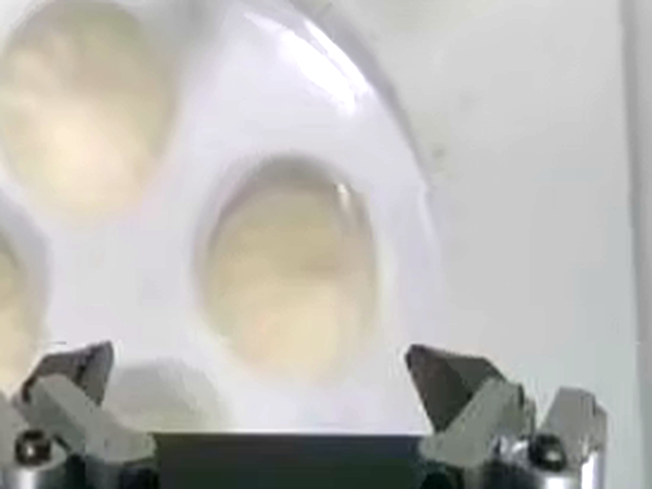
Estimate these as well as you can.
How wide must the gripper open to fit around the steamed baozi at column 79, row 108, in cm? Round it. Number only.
9
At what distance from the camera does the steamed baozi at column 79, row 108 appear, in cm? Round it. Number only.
33
